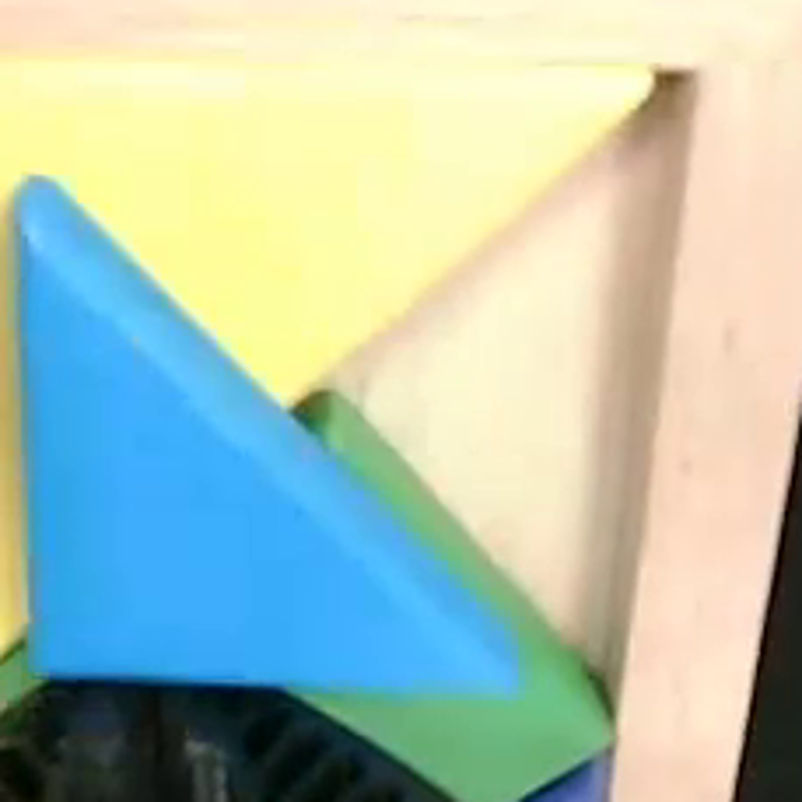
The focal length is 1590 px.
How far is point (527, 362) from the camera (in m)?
0.120
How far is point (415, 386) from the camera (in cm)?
12.1
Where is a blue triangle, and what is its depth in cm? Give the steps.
Location: (204, 548)
Opposite edges: (45, 670), (292, 417)
Size in pixels = sqrt((292 - 45)^2 + (670 - 417)^2) = 354 px
True size ≈ 2.8 cm
Depth = focal length * true size / size in pixels = 1590 * 2.8 / 354 = 12.6 cm
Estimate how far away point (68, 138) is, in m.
0.108
